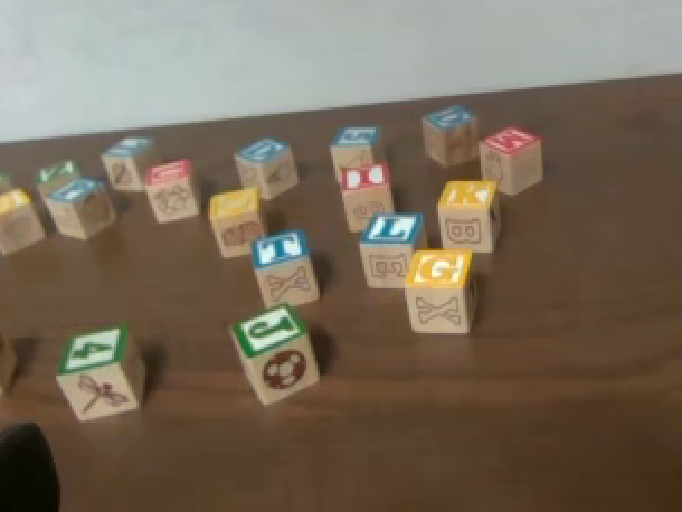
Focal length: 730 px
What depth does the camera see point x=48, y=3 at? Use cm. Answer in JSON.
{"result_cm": 61.6}

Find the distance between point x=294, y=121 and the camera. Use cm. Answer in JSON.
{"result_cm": 61.3}

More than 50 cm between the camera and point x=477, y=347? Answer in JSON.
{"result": false}

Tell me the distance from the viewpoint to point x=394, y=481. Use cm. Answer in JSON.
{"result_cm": 29.5}

